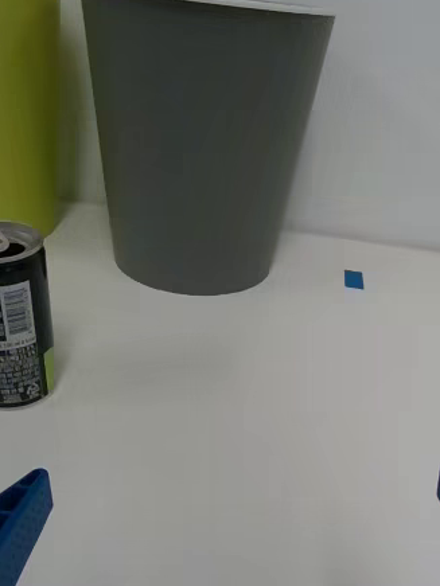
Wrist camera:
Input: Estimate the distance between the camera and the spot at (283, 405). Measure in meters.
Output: 0.352 m
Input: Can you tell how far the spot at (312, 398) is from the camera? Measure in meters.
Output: 0.360 m
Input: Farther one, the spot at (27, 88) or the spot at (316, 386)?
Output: the spot at (27, 88)
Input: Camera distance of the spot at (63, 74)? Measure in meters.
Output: 0.568 m
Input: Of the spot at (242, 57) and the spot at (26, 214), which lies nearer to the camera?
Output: the spot at (242, 57)
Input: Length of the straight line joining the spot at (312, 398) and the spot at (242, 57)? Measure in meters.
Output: 0.235 m
